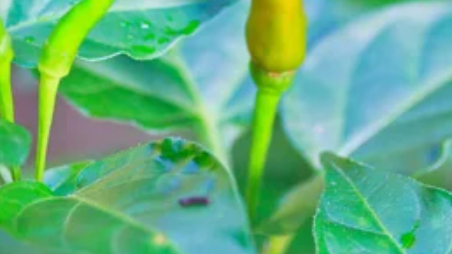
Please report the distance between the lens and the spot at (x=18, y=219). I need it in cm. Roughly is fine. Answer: About 24 cm from the camera.
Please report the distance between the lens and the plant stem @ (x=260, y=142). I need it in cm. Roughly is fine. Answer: About 27 cm from the camera.
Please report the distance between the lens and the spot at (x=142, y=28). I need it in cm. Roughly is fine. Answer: About 26 cm from the camera.
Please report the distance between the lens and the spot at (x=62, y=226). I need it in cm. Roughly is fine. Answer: About 23 cm from the camera.
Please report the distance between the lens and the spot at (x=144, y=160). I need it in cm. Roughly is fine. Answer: About 24 cm from the camera.
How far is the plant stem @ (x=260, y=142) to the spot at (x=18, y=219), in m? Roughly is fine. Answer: The distance is about 0.05 m.
